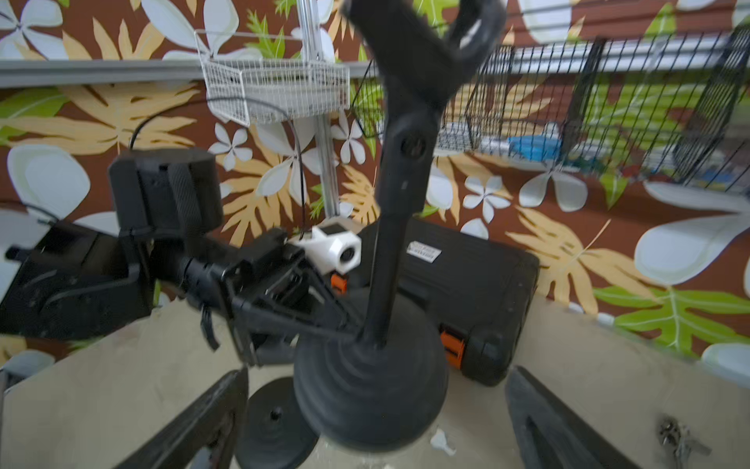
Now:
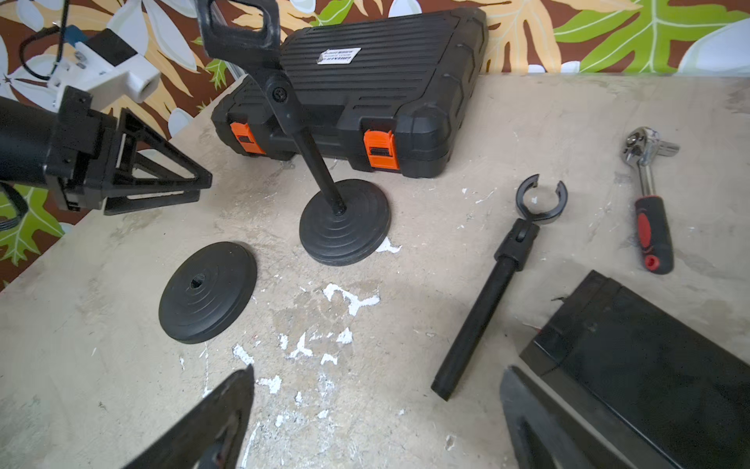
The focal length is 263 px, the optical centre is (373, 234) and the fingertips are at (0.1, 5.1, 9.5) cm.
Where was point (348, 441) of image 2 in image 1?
out of view
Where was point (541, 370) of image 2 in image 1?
out of view
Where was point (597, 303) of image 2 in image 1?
out of view
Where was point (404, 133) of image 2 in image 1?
[475, 350]
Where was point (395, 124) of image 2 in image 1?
[468, 339]
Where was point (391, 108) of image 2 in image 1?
[465, 322]
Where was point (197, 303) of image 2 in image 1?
[269, 439]
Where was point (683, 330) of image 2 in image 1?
out of view
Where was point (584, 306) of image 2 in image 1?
out of view
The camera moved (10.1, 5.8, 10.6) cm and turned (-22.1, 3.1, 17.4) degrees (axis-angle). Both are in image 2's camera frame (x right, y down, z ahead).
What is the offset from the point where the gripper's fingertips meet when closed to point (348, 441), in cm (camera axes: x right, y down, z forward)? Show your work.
Same point in image 1: out of view, so can't triangulate
Depth by eye ≈ 20.3 cm
Right of the camera ≈ -2.0 cm
Down from the camera ≈ 14.9 cm
Offset = (right, down, depth) - fingertips = (-2.0, 14.9, 20.3) - (0.1, 5.1, 9.5) = (-2.1, 9.8, 10.8) cm
Between the fingers? no
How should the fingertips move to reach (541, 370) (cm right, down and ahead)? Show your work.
Same point in image 1: out of view, so can't triangulate
Depth by eye ≈ 18.3 cm
Right of the camera ≈ 11.7 cm
Down from the camera ≈ 8.9 cm
Offset = (right, down, depth) - fingertips = (11.7, 8.9, 18.3) - (0.1, 5.1, 9.5) = (11.6, 3.8, 8.8) cm
Between the fingers? no
